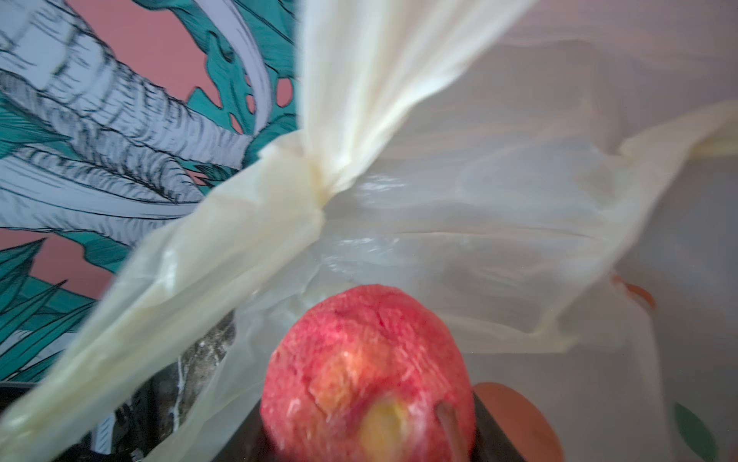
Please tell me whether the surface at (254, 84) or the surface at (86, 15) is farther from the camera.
surface at (254, 84)
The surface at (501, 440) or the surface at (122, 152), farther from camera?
surface at (122, 152)
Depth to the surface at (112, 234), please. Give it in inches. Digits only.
17.8
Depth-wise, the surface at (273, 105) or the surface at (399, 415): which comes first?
surface at (399, 415)
